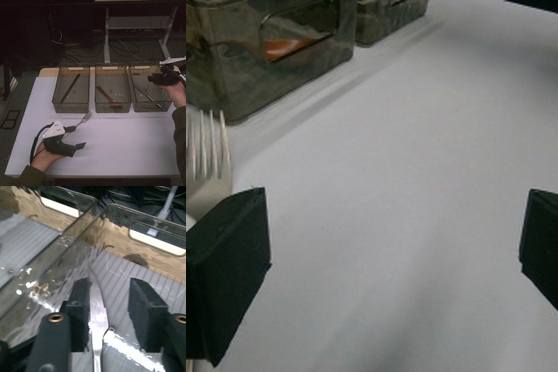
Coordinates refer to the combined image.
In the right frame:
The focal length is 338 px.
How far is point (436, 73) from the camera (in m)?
0.32
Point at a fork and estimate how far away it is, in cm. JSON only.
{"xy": [207, 166], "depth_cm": 19.5}
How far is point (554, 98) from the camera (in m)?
0.31
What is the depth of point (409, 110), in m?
0.27
